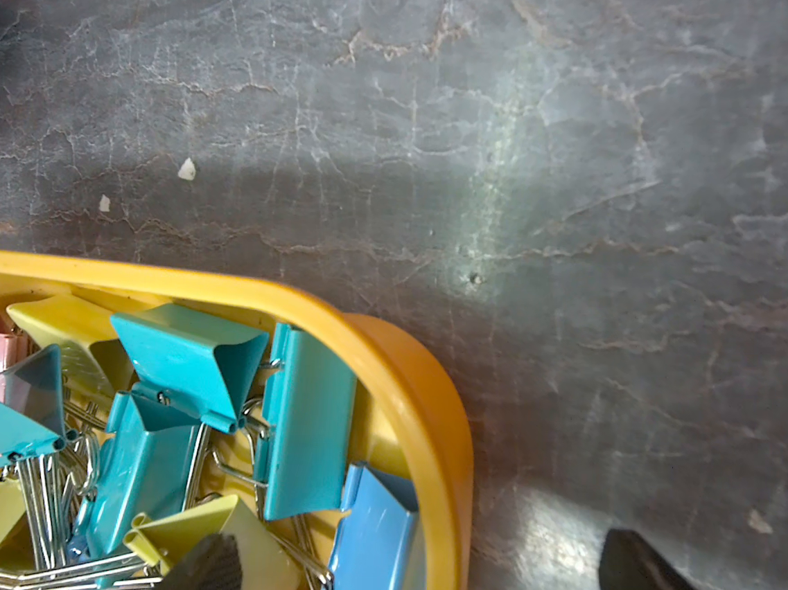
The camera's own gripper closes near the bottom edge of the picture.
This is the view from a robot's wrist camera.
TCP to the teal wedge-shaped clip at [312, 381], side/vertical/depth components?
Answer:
left 3.0cm, up 0.7cm and forward 4.9cm
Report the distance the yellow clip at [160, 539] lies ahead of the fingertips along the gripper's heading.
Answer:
2.8cm
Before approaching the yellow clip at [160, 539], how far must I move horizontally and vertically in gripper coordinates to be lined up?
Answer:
left 7.3cm and down 2.9cm
